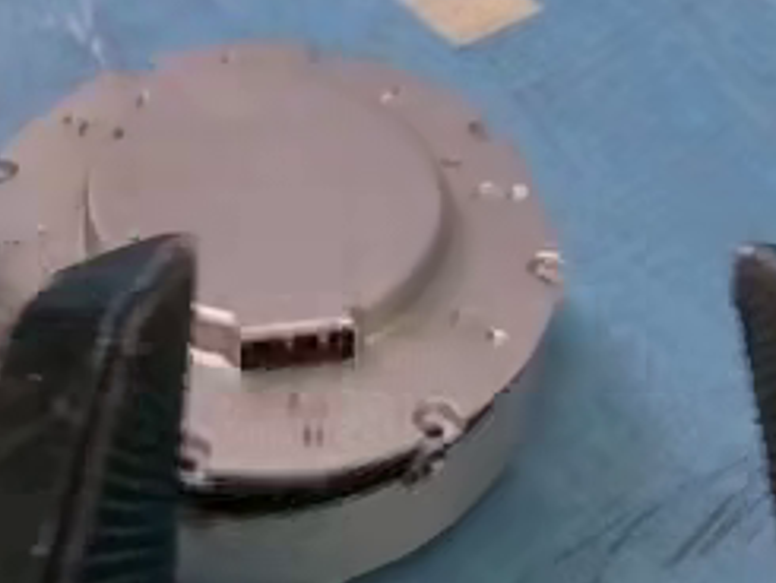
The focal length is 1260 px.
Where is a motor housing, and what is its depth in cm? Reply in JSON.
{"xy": [270, 302], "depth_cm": 17.9}
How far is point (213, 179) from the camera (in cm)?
19.6
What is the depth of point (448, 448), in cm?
17.3
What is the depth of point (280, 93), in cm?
21.0
